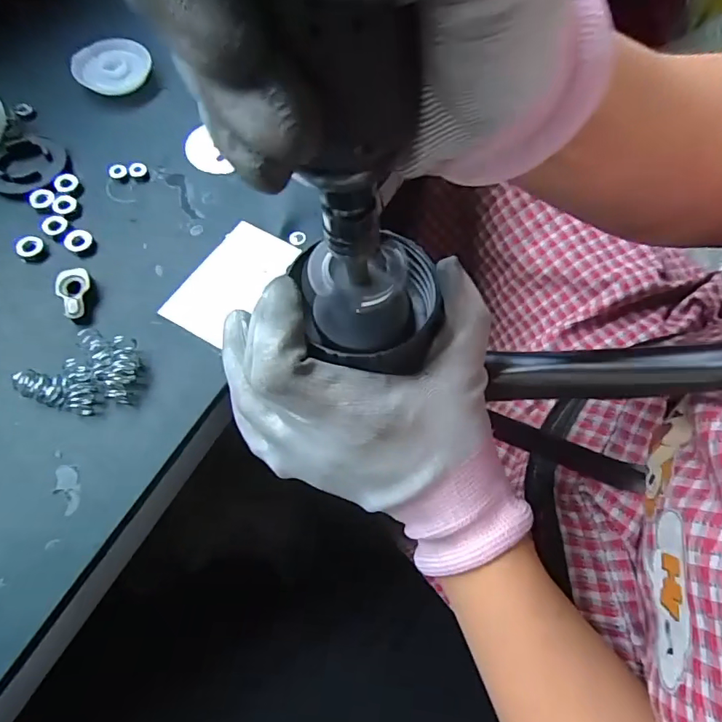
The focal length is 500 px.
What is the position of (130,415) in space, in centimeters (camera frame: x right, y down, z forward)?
(-11.3, 2.7, 24.3)

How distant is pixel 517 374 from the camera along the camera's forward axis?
0.727ft

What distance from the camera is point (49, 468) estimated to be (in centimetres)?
22.9

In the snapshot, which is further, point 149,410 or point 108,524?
point 149,410

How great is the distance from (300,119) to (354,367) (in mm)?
112

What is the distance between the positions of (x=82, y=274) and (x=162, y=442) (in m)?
0.11

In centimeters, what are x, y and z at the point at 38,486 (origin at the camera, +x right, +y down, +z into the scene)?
(-14.6, 5.7, 22.6)

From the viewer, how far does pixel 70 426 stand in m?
0.24

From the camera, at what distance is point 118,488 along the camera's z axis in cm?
22.6

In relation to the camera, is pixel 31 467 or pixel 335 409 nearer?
pixel 335 409

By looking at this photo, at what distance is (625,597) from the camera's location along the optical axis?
25.3 cm

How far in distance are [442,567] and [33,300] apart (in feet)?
0.83

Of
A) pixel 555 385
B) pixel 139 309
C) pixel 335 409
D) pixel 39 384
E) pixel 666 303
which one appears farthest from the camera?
pixel 666 303

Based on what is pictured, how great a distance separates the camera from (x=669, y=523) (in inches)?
7.59

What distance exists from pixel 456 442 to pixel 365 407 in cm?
4.5

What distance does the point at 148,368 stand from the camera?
0.26m

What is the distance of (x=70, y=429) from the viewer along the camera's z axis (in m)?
0.24

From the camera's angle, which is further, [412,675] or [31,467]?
[412,675]

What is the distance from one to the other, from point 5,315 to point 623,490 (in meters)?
0.34

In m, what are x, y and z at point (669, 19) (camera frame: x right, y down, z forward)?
(0.499, -0.554, 0.804)

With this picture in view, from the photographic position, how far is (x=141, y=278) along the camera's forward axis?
0.28 m

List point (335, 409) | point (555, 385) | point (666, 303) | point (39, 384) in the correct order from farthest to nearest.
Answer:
point (666, 303) > point (39, 384) > point (555, 385) > point (335, 409)

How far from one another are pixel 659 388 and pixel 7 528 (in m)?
0.28
